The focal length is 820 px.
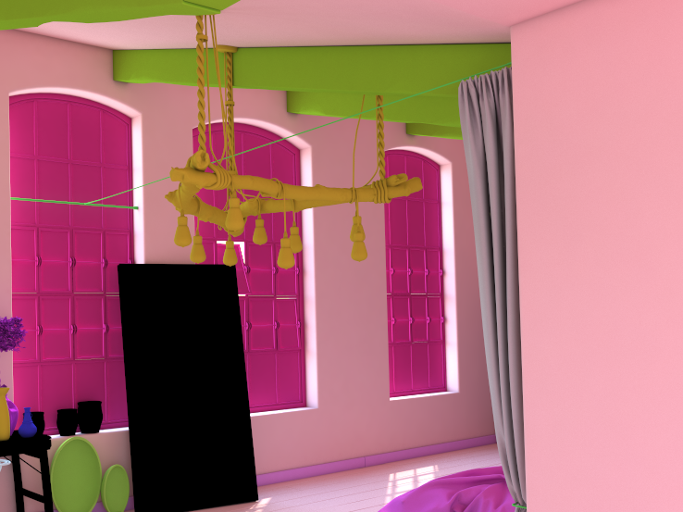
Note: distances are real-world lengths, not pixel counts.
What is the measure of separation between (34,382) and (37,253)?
1117 mm

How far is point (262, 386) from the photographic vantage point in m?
8.50

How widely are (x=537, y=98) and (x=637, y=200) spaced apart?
2.18ft

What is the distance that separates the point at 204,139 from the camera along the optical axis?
4338 mm

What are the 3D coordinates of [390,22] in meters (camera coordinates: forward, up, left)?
(4.09, 1.14, -0.23)

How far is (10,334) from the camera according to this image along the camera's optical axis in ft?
20.2

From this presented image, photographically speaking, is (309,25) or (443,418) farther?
(443,418)

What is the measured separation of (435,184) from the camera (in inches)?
417

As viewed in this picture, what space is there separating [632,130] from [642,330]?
31.1 inches

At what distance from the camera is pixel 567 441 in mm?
3478

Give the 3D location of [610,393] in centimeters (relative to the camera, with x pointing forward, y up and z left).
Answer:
(335, -56, -108)

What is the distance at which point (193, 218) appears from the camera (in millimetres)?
7842

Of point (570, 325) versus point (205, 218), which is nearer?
point (570, 325)

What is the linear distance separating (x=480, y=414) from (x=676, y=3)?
7.90 meters

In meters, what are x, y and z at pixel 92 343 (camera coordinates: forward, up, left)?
(7.25, -0.78, 2.24)

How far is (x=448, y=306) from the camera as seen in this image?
34.3ft

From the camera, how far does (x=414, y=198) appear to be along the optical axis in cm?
1029

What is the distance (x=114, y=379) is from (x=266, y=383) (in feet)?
5.72

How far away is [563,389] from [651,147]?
1.04 meters

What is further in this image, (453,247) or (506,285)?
(453,247)

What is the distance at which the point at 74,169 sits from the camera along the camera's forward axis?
23.9ft

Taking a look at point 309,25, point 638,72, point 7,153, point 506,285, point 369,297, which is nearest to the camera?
point 638,72

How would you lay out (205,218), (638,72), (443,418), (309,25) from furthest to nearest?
(443,418)
(205,218)
(309,25)
(638,72)
